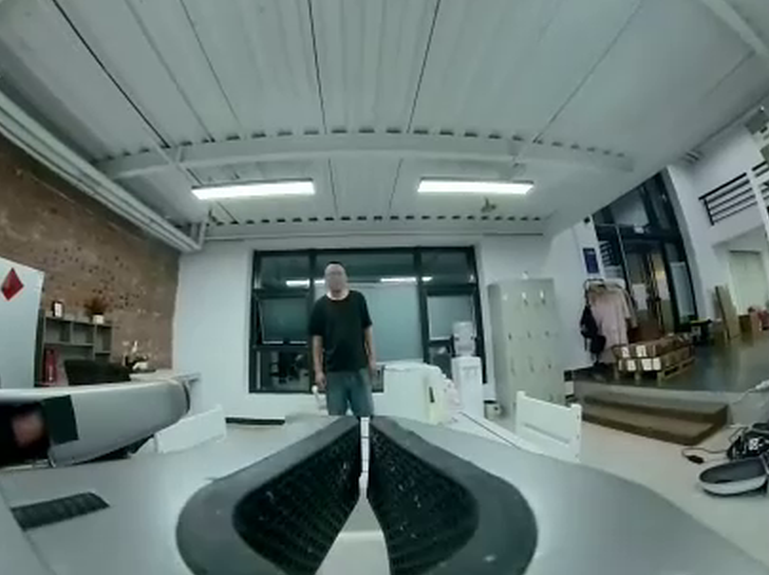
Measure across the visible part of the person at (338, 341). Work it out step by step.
Real size ≈ 50.8 cm
Endpoints: (311, 343), (371, 339)
Size in the image = √((371 - 311)² + (343 - 339)²) = 60 px
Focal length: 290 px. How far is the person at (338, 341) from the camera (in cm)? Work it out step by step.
Depth = focal length × real size / size in the image = 290 × 50.8 / 60 = 245.5 cm
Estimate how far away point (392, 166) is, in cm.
291.9
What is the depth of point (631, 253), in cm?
456.3
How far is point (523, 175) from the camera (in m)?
3.031
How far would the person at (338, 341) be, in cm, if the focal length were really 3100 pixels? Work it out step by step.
Depth = focal length × real size / size in the image = 3100 × 50.8 / 60 = 2624.7 cm
